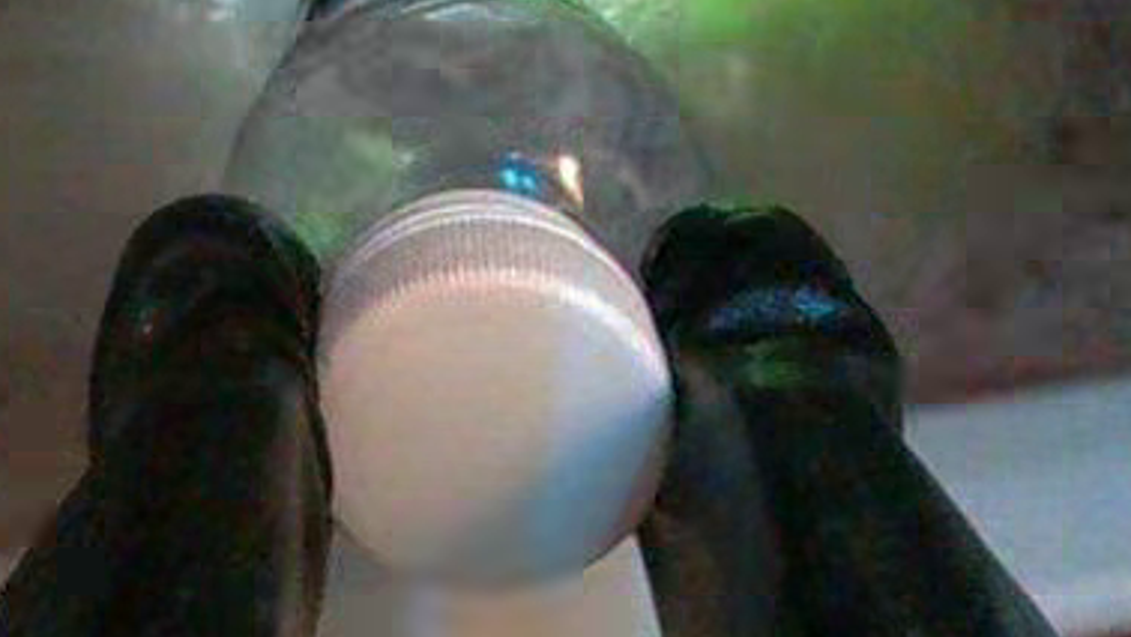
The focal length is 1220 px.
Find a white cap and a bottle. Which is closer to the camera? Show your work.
White cap: at (495, 378), depth ~ 8.2 cm
Bottle: at (468, 148), depth ~ 12.4 cm
Depths: 8.2 < 12.4
Closer: white cap
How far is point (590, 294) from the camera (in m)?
0.082
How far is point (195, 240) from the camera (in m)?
0.086
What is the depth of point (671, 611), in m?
0.083
